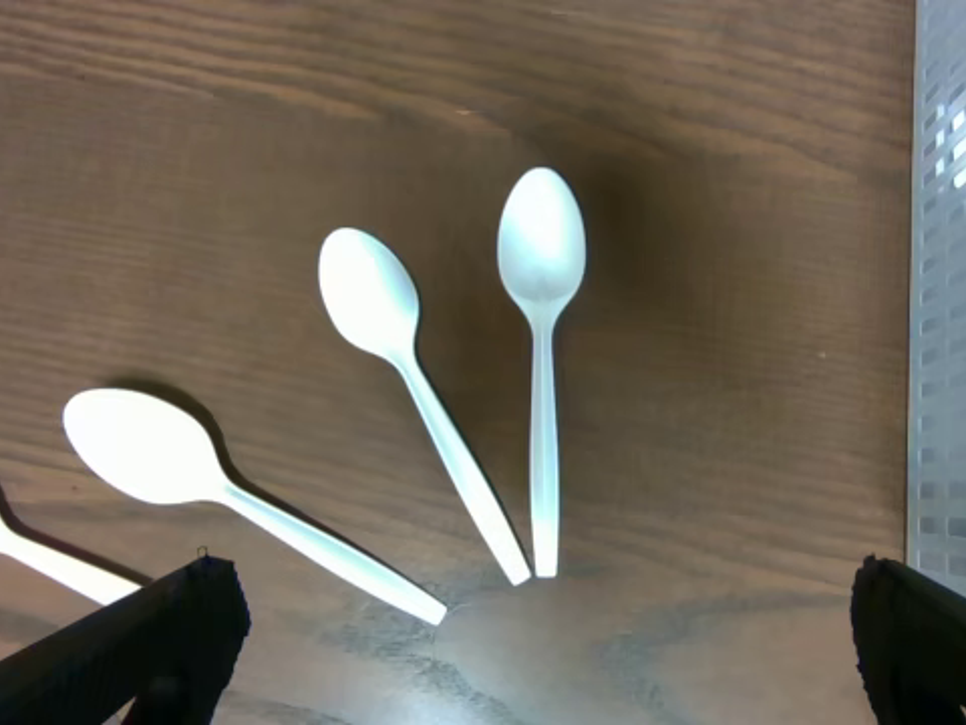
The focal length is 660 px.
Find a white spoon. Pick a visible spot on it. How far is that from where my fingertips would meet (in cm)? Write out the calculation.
Where the fingertips would meet: at (534, 595), depth ≈ 9.5 cm
White spoon: at (542, 228), depth ≈ 27.9 cm
Forward = object depth − fingertip depth = 27.9 − 9.5 = 18.4 cm
Right of the fingertips ≈ 0.1 cm
Down from the fingertips ≈ -9.1 cm
Distance = √(forward² + right² + down²) = √(18.4² + 0.1² + (-9.1)²) = 20.5 cm
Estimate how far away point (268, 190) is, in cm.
28.9
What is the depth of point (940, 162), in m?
0.28
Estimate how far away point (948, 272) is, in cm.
25.9
